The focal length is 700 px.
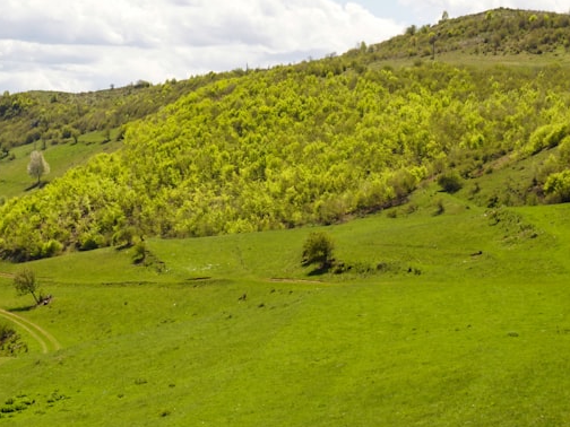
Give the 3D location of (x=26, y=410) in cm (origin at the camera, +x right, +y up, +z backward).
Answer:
(-2268, -1736, -5888)

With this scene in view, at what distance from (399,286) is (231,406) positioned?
3552 cm

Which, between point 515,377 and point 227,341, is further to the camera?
point 227,341

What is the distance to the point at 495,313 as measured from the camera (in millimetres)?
63619

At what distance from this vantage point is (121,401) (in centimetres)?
5671

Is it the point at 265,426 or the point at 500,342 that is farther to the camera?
the point at 500,342

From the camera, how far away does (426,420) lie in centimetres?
3985

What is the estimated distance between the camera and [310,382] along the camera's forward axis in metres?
52.9

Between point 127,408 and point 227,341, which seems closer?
point 127,408

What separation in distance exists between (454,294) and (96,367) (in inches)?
1464

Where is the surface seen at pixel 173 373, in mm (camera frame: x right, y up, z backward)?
(-10169, -14585, -62328)

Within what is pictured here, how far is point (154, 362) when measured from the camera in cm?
6699

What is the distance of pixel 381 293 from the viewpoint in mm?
77797

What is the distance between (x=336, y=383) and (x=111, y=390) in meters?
21.8

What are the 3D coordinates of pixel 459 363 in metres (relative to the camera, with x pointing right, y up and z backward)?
(12.05, -10.49, -49.78)

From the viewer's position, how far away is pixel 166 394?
183ft

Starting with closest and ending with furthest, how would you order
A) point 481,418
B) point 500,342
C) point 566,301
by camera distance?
1. point 481,418
2. point 500,342
3. point 566,301

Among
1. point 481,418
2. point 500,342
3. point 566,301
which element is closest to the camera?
point 481,418

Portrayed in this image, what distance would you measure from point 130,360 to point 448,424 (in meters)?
38.8

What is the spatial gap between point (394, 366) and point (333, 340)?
37.0 ft

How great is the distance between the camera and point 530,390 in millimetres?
41601

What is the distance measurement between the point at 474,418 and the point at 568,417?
5.04m

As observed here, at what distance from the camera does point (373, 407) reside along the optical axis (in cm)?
4460
